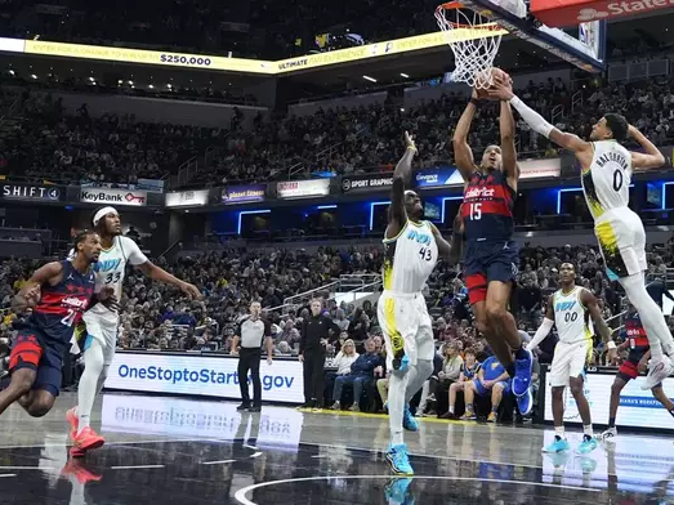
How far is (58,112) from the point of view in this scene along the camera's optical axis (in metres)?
45.3

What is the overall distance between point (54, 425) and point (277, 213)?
107ft

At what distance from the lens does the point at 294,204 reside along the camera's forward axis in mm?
40237

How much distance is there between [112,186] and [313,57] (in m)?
10.9

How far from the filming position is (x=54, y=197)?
135 feet

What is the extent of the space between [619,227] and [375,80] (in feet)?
127

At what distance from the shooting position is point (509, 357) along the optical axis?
8.81 metres

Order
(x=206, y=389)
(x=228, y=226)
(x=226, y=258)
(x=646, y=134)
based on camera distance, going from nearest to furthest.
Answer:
(x=206, y=389) → (x=646, y=134) → (x=226, y=258) → (x=228, y=226)

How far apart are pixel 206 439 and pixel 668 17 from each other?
3058cm

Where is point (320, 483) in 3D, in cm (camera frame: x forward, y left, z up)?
(736, 13, -183)

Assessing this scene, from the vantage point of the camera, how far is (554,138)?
839 cm

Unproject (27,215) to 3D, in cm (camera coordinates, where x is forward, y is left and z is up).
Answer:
(4454, 1481, 176)

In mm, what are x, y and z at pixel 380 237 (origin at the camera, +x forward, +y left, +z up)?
(38235, -1808, 611)

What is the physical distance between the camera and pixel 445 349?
1815 centimetres

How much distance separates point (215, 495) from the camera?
6.56 metres

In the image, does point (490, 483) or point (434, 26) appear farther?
point (434, 26)

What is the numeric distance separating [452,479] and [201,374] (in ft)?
48.1

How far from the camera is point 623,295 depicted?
2348 cm

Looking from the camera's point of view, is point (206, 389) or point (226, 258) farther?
point (226, 258)

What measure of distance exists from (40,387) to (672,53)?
32.8m

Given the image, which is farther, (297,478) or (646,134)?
(646,134)

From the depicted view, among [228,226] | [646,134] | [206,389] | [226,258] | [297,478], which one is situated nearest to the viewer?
[297,478]

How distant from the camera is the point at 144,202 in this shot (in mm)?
42018
